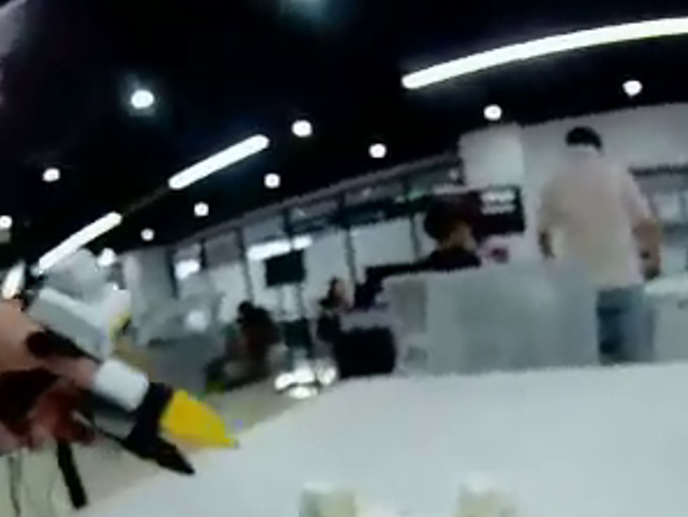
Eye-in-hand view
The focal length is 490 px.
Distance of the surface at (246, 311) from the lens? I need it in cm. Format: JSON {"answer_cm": 562.1}
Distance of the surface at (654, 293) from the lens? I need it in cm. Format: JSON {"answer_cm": 237.4}
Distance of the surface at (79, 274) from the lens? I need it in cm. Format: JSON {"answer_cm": 33.2}
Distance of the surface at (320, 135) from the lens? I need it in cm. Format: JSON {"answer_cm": 536.8}
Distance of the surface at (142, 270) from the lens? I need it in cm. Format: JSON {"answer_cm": 546.3}
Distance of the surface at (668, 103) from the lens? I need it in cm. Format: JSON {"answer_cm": 423.5}
